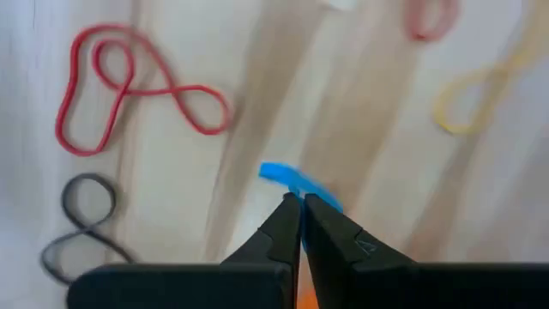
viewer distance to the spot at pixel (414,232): 18 cm.
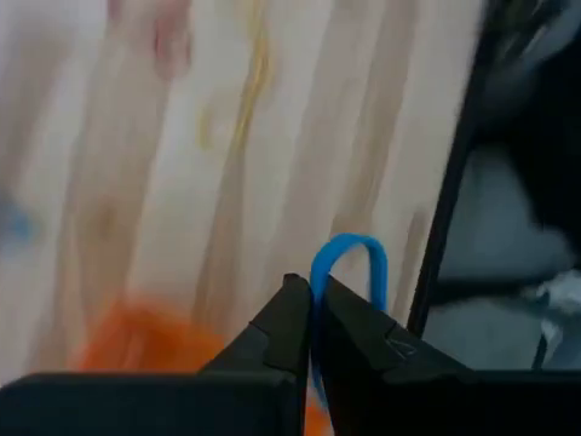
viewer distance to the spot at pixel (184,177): 24 cm.
